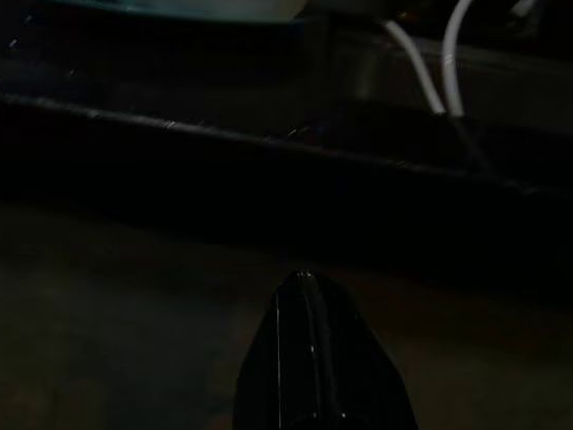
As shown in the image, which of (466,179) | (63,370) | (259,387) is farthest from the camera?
(63,370)

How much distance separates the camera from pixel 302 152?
0.140 m

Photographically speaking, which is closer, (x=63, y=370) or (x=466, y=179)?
(x=466, y=179)

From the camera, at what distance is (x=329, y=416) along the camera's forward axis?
2.65 inches

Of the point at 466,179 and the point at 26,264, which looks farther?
the point at 26,264

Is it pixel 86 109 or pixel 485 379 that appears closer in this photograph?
pixel 86 109

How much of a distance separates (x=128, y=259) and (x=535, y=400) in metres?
0.222

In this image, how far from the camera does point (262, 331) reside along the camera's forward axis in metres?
0.093

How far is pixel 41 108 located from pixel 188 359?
157mm

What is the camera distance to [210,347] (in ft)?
0.757

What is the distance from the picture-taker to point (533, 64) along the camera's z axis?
549 millimetres

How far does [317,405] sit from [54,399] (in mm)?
284

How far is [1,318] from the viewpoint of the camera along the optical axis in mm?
241

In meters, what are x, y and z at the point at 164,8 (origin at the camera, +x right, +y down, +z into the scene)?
(-0.073, -0.123, 0.248)

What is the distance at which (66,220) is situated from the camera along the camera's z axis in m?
0.194

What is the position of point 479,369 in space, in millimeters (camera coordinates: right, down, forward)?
(97, 78, 215)

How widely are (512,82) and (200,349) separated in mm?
520

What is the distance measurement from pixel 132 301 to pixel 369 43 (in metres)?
0.449

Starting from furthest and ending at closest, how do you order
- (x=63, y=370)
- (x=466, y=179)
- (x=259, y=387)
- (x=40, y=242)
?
(x=63, y=370), (x=40, y=242), (x=466, y=179), (x=259, y=387)

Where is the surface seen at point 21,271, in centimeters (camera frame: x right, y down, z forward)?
(-14.3, 3.0, 21.8)

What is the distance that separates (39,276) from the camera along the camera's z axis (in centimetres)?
21.8

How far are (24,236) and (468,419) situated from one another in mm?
257

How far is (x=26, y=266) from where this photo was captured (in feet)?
0.708
